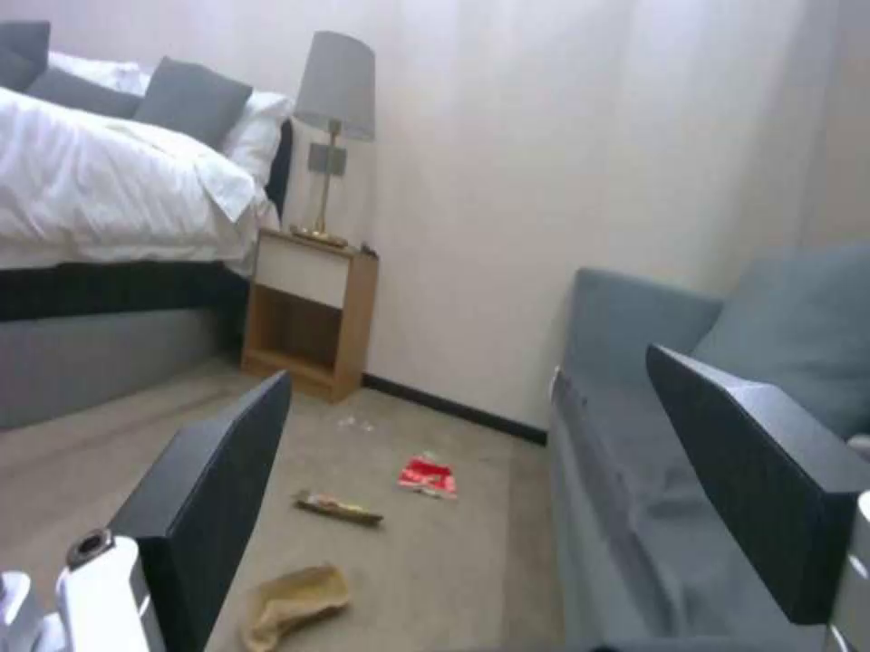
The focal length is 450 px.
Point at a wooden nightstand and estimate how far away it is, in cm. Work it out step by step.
Location: (313, 291)
Opposite edges: (249, 307), (369, 327)
Span in pixels = √((369 - 249)² + (327 - 307)²) = 122 px
True span ≈ 47.9 cm
Depth = focal length · true span / span in pixels = 450 · 47.9 / 122 = 176.7 cm
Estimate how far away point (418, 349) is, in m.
1.951
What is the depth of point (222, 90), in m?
1.735
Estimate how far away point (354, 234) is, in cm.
198.0
